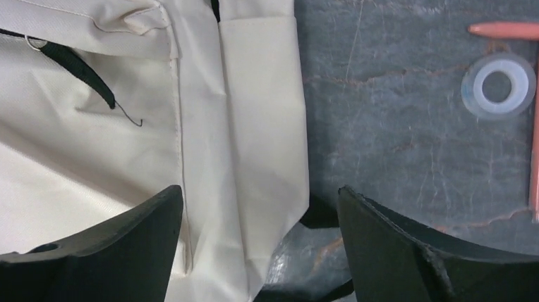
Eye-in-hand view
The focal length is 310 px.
Were the partly undone black zipper seen at [56, 51] dragged directly toward the gripper, would it drift right or left in this view? -> right
When the orange pen seen at [535, 32] is spotted after the partly undone black zipper seen at [56, 51] during a straight side-to-side glance across the photo, toward which side, left or right, is the glance moving? -> right
After mirroring the image top-to-bottom, is the orange pen seen at [535, 32] on the left or right side? -> right
